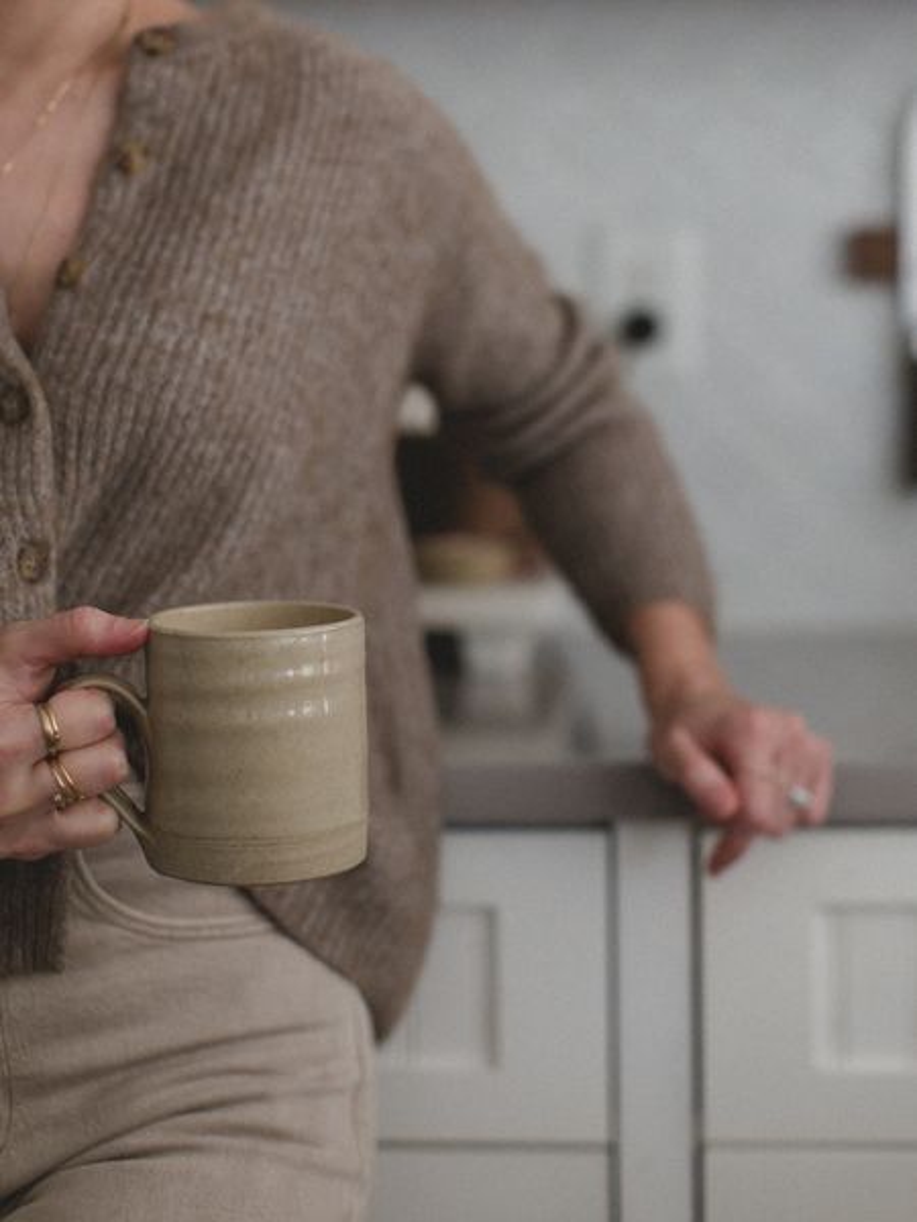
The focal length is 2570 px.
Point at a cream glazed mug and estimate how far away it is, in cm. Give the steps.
Pixel: (249, 740)
Opposite edges: (245, 882), (253, 601)
Size in the image = sqrt((253 - 245)**2 + (882 - 601)**2) = 281 px
Actual size ~ 11.7 cm
Depth = focal length * actual size / size in the image = 2570 * 11.7 / 281 = 107.0 cm
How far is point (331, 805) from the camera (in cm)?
108.5
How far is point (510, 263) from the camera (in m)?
1.435
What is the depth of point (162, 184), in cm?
127.0
